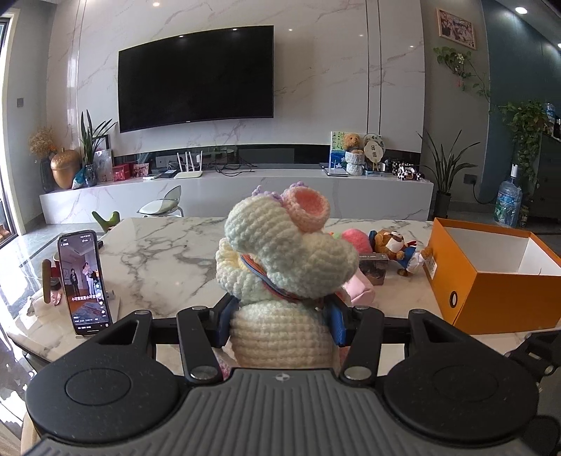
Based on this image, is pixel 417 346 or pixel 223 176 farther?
pixel 223 176

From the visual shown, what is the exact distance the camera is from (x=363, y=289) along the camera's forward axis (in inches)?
12.98

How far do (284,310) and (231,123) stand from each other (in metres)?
1.849

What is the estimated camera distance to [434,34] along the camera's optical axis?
1.372m

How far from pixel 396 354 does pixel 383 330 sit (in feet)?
0.937

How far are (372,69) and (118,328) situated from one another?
204.4 cm

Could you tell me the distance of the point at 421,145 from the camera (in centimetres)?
177.1

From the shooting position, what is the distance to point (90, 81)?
1.466 m

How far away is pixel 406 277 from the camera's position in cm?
47.2

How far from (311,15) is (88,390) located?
2.088 meters

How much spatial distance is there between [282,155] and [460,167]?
1.335m

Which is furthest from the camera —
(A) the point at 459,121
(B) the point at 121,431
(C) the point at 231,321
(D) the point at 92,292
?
(A) the point at 459,121

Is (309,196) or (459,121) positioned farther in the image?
(459,121)

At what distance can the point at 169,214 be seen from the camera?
1491mm

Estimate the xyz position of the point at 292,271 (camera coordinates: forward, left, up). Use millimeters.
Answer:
(106, -4, -15)

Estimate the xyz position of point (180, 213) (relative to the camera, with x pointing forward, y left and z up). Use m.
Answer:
(1.619, 0.658, 0.138)

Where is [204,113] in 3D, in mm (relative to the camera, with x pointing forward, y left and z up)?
(1591, 523, 819)

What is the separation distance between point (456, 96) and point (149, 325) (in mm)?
2427

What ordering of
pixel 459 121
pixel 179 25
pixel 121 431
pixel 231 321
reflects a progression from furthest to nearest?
pixel 459 121, pixel 179 25, pixel 231 321, pixel 121 431

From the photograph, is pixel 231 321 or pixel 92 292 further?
pixel 92 292

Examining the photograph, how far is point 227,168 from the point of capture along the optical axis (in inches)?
72.26

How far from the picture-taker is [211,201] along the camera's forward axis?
1.707 metres

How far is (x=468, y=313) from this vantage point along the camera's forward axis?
0.298 metres
